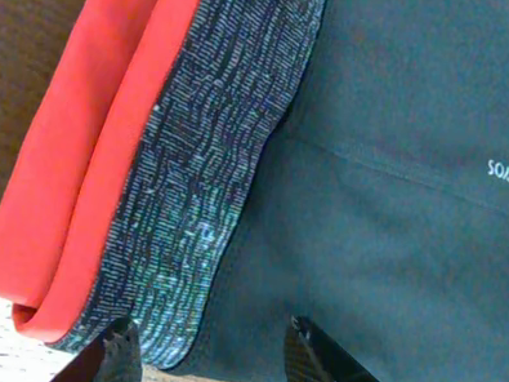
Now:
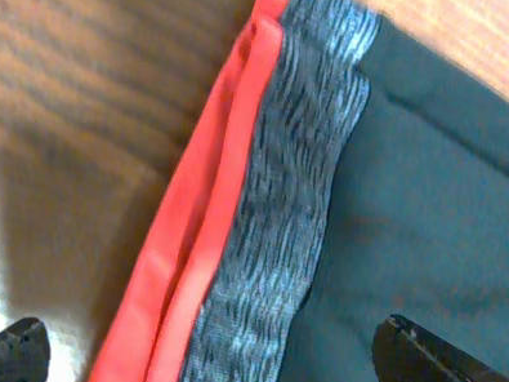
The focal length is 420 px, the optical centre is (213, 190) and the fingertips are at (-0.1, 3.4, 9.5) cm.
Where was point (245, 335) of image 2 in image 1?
[210, 149]
